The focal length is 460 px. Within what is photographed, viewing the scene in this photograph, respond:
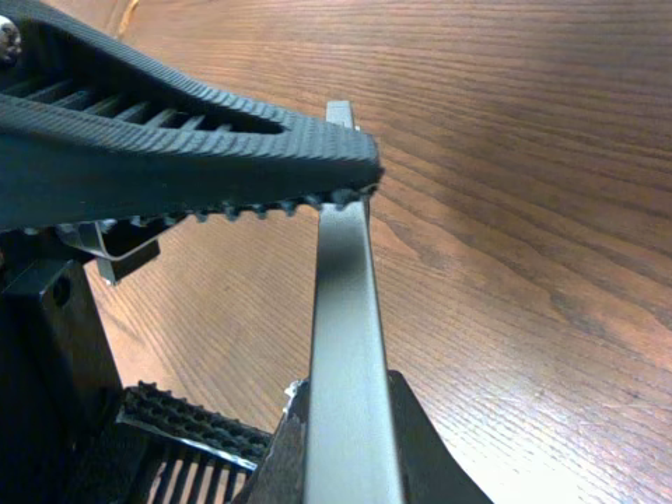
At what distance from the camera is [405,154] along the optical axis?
30.2 cm

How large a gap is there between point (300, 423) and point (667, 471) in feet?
0.596

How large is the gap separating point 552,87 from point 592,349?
14.1cm

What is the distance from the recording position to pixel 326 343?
80 mm

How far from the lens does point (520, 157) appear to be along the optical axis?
250 millimetres

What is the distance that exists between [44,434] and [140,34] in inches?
27.51

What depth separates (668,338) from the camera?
189mm

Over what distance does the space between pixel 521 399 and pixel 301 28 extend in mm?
360

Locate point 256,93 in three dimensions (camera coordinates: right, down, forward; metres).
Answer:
(-0.076, -0.152, 0.433)

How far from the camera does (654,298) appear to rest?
195mm

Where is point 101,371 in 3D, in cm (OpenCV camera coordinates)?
(-7.0, 3.6, 13.5)

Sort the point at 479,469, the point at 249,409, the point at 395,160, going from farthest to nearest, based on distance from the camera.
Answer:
the point at 249,409 → the point at 395,160 → the point at 479,469

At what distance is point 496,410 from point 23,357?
20.1 centimetres

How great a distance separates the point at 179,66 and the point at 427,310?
1.522ft

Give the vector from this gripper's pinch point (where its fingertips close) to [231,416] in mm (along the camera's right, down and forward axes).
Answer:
(-79, 90, 248)

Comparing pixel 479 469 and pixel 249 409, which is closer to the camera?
pixel 479 469

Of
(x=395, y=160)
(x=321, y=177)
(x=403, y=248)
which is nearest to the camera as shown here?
(x=321, y=177)

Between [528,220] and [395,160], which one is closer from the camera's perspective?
[528,220]

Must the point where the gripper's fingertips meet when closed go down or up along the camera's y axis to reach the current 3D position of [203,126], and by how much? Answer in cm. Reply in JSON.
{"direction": "up", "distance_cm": 5.6}

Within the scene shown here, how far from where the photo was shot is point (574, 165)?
230 mm

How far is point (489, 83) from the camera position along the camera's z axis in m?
0.274

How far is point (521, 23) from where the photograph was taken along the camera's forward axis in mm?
270

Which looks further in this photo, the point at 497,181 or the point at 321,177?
the point at 497,181

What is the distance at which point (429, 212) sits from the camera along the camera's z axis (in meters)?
0.279

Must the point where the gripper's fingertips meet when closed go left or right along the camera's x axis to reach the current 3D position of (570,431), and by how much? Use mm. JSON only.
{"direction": "right", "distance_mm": 106}

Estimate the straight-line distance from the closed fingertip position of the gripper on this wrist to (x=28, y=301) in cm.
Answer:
7.6

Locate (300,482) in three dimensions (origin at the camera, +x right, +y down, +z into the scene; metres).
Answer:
(-0.005, 0.032, 0.062)
